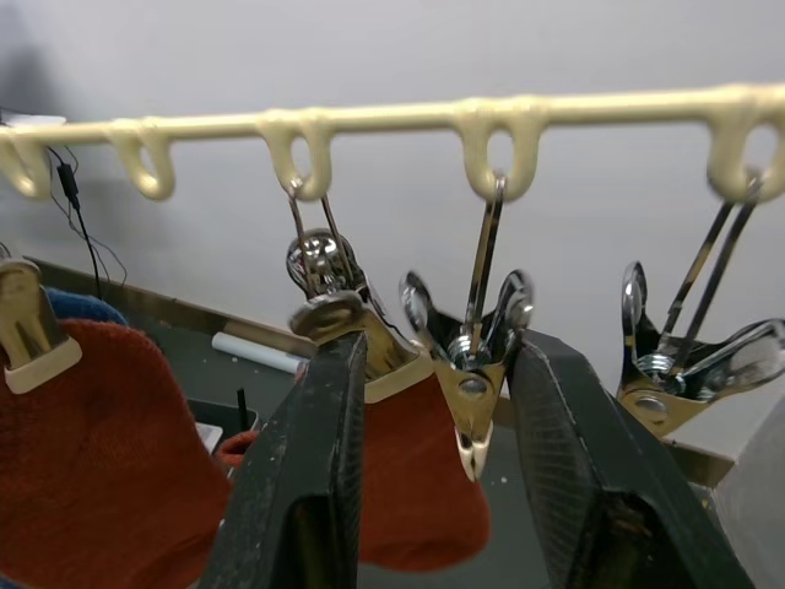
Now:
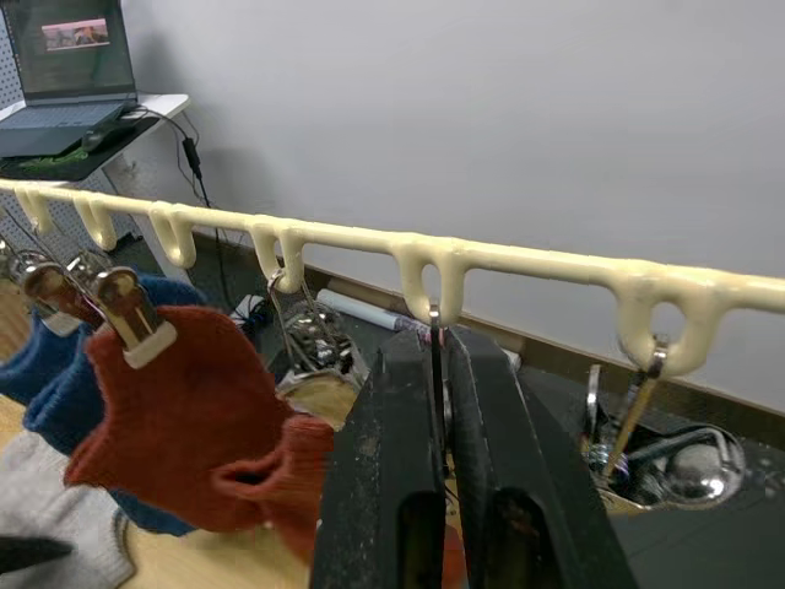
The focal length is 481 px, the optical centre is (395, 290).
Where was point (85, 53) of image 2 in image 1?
out of view
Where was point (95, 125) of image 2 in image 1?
out of view
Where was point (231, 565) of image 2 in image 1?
out of view
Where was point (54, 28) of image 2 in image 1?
out of view
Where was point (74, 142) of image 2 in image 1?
out of view
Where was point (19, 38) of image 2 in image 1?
out of view
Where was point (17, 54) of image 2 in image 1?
out of view
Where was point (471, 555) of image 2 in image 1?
on the gripper
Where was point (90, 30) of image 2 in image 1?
out of view
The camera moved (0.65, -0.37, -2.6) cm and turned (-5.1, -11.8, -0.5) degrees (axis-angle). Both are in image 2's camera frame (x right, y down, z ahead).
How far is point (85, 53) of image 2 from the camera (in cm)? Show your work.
In image 1: out of view, so can't triangulate
Estimated depth ≈ 102.6 cm
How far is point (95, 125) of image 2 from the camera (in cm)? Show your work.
In image 1: out of view, so can't triangulate
Estimated depth ≈ 94.1 cm
